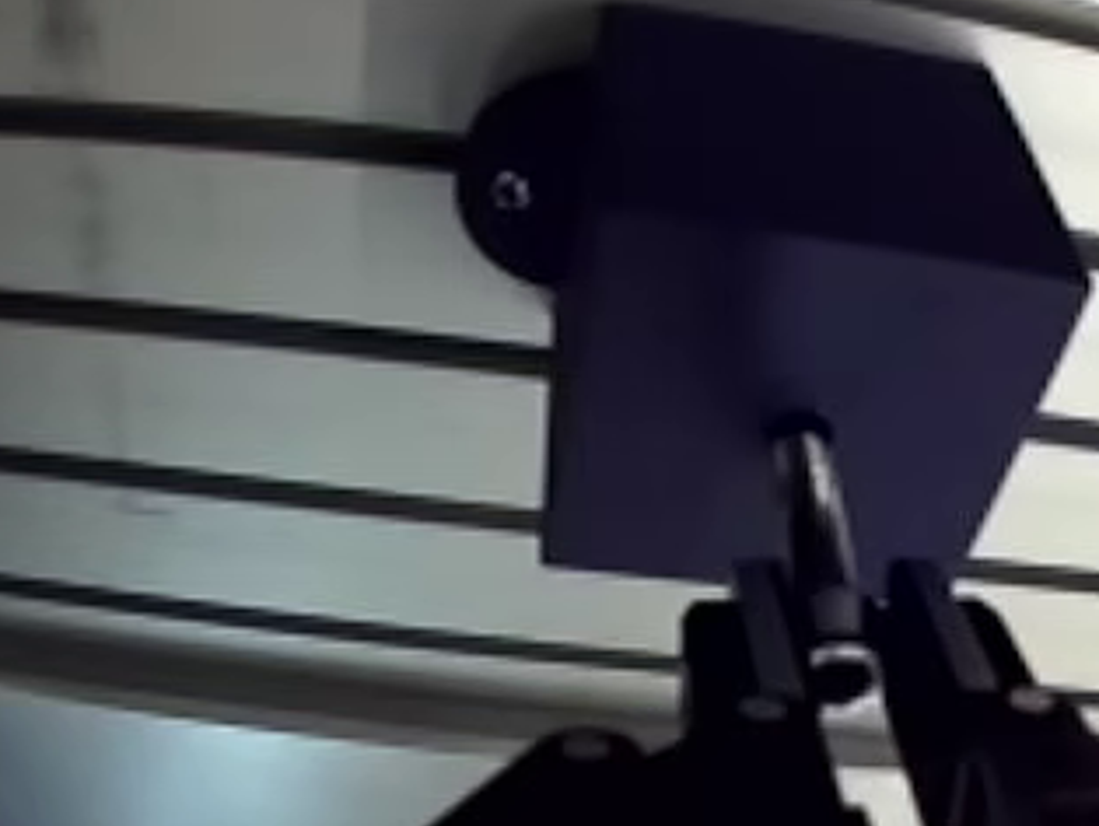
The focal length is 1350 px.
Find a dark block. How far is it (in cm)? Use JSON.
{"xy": [824, 271], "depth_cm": 18.9}
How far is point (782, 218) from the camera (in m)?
0.187
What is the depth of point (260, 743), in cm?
37.5
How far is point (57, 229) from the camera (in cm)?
26.7
